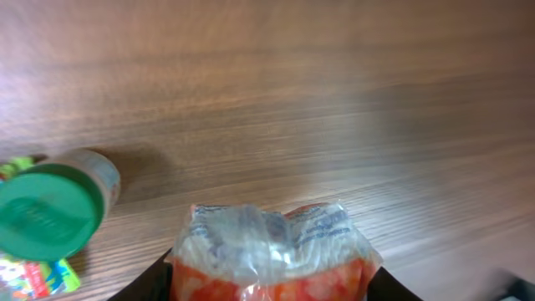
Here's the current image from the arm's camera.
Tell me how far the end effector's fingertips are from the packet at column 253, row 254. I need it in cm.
2.7 cm.
